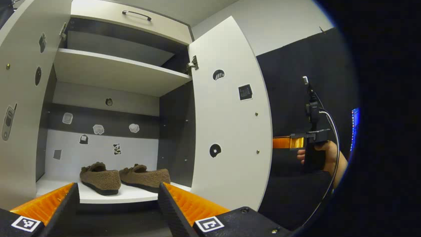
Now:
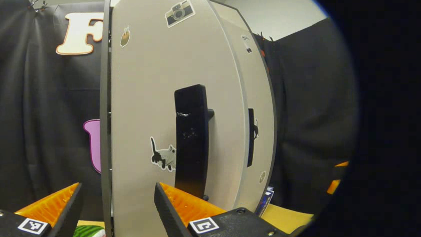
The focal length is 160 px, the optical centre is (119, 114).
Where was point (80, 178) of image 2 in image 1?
hidden
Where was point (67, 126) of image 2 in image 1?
hidden
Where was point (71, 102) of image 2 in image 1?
hidden
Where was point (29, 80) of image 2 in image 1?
out of view
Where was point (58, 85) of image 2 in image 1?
hidden
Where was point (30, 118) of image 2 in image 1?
out of view
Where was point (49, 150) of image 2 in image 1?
out of view
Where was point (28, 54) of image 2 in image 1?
out of view
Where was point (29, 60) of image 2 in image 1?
out of view
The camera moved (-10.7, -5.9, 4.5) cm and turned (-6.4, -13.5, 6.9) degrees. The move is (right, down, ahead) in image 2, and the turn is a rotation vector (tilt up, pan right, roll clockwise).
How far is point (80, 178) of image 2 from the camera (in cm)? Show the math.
Same point in image 1: hidden, so can't triangulate
Depth by eye: about 69.6 cm
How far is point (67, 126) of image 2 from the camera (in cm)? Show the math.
Same point in image 1: hidden, so can't triangulate
Depth by eye: about 68.5 cm
